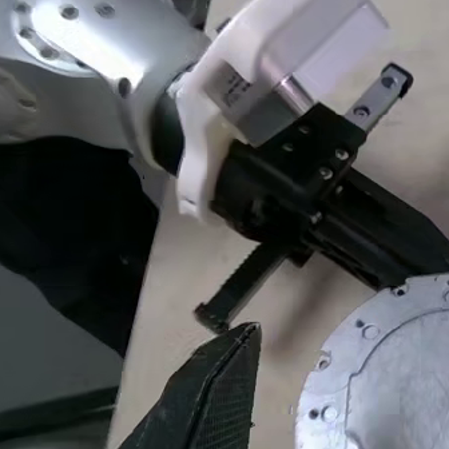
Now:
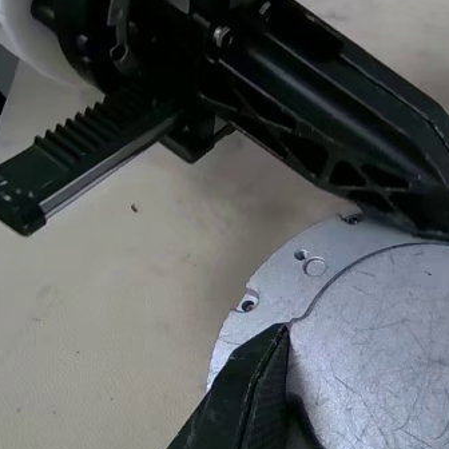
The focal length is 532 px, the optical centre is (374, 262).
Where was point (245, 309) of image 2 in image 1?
[321, 367]
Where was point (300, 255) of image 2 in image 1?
[359, 324]
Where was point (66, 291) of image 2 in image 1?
hidden
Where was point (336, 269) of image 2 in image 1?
[383, 333]
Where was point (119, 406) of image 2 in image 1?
out of view
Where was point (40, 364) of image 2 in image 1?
hidden
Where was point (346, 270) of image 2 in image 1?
[389, 332]
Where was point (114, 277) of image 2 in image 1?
hidden
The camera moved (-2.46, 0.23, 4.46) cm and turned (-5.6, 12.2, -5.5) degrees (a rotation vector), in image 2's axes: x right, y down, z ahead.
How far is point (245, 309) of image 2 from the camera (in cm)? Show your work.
In image 1: (321, 367)
Lens distortion: small
Corrected for the turn = (321, 367) rotated by (5.6, -12.2, 5.5) degrees = (196, 306)
Disparity in x = 196 − 245 = -49 px
Pixels from centre = 196 − 374 = -178 px
Depth = (focal length × move right − pixels from centre × move ahead) ÷ disparity = (532 × (-2.46) − (-178) × 4.46) ÷ (-49) = (-1308.72 − (-793.88)) ÷ (-49) = -514.84 ÷ (-49) = 10.5 cm
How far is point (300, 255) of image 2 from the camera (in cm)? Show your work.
In image 1: (359, 324)
Lens distortion: small
Corrected for the turn = (359, 324) rotated by (5.6, -12.2, 5.5) degrees = (240, 265)
Disparity in x = 240 − 300 = -60 px
Pixels from centre = 240 − 374 = -134 px
Depth = (focal length × move right − pixels from centre × move ahead) ÷ disparity = (532 × (-2.46) − (-134) × 4.46) ÷ (-60) = (-1308.72 − (-597.64)) ÷ (-60) = -711.08 ÷ (-60) = 11.9 cm
